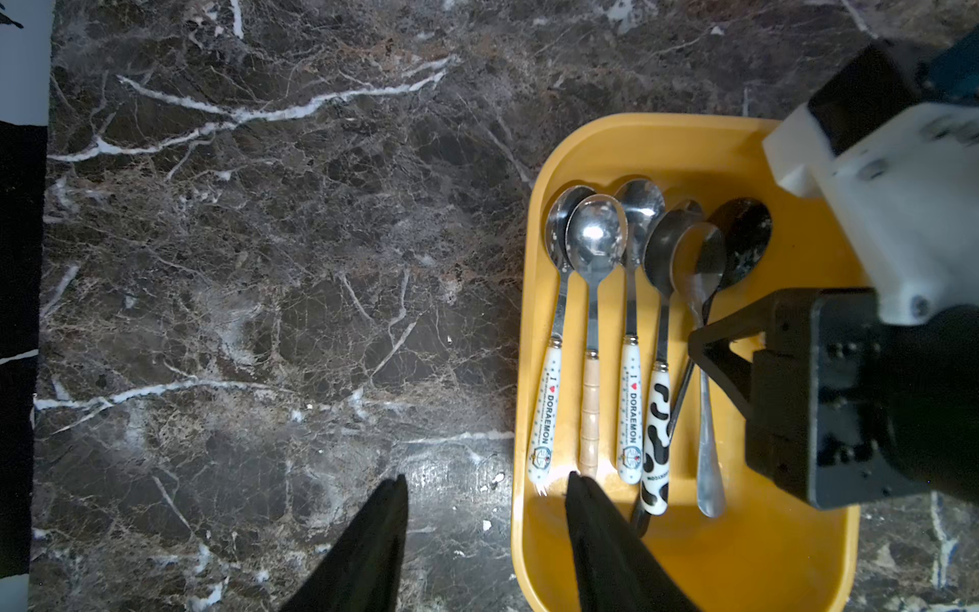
distance from fingertips to the plain steel spoon near 707,450 (cm): 20.2
